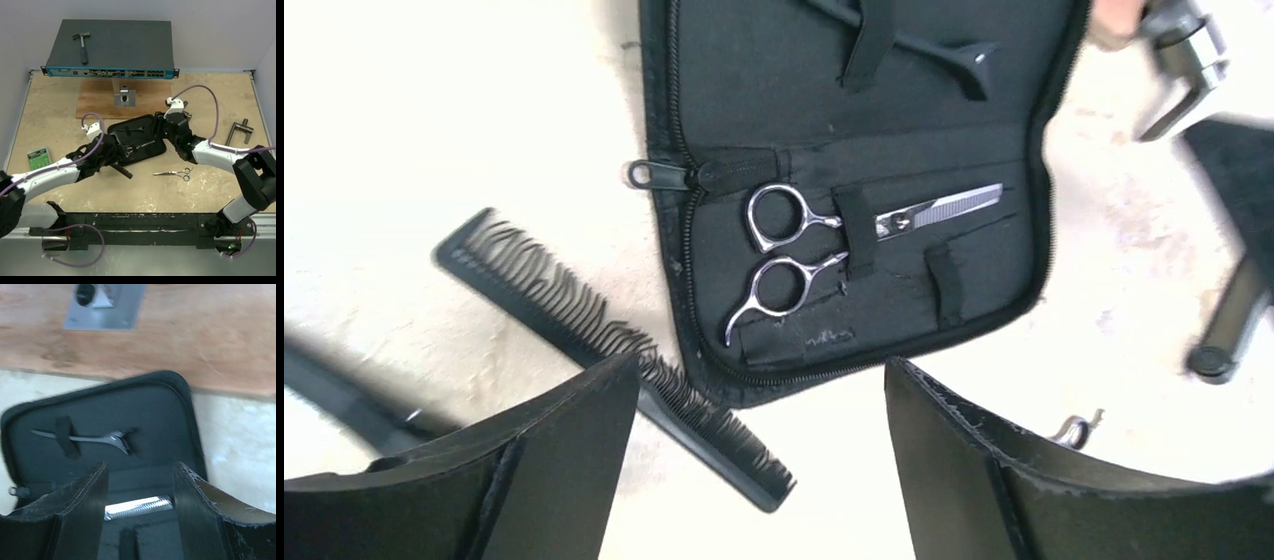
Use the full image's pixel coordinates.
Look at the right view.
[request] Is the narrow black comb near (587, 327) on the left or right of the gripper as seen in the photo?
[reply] left
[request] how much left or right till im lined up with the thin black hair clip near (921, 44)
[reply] right by 6.2 cm
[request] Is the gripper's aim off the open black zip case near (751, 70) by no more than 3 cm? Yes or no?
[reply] no
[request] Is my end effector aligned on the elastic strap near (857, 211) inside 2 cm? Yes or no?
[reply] no
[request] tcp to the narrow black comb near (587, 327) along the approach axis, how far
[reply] 3.0 cm
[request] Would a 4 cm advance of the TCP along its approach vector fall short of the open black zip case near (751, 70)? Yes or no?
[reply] yes
